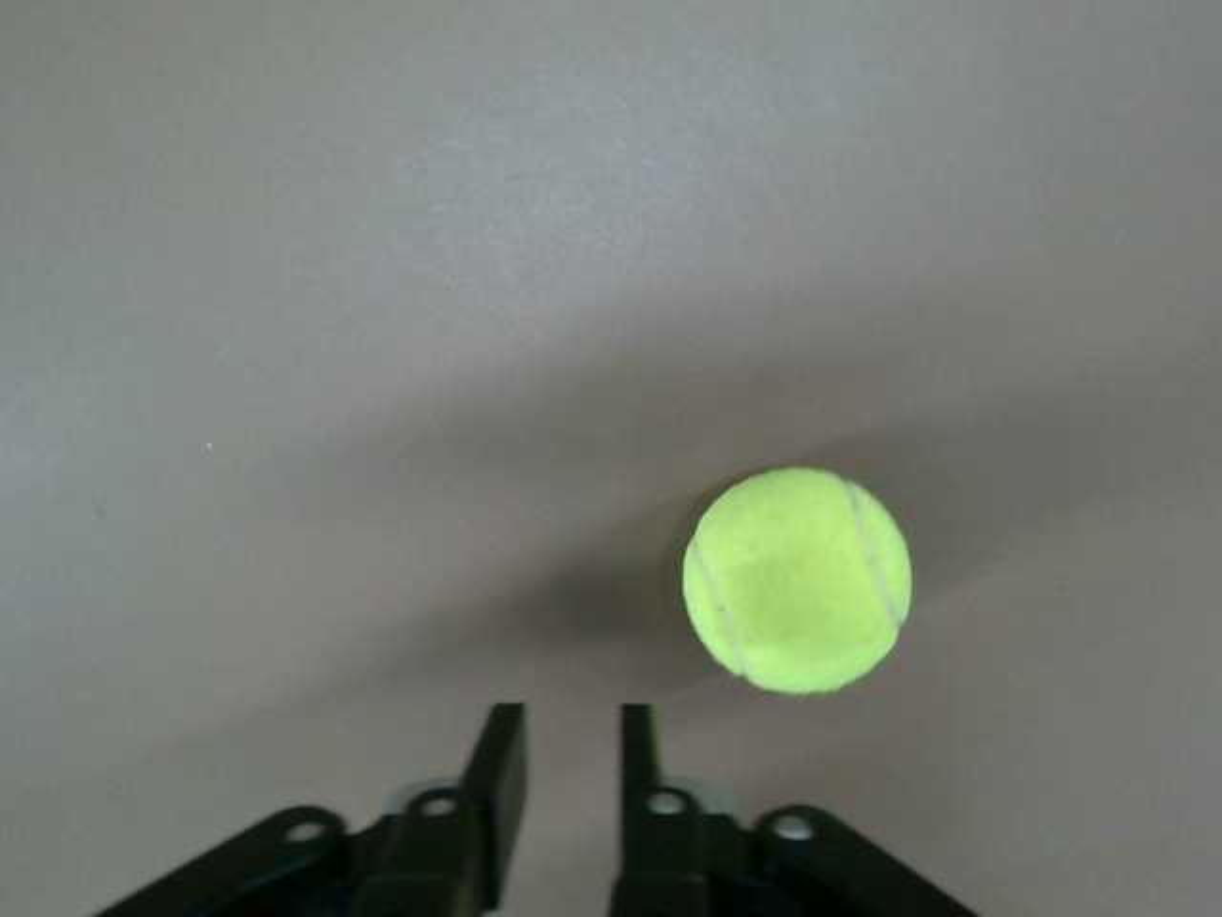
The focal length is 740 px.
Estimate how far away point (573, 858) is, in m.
0.279
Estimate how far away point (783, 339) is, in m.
0.234
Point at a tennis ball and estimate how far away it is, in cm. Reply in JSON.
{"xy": [799, 579], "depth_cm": 20.0}
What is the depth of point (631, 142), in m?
0.220
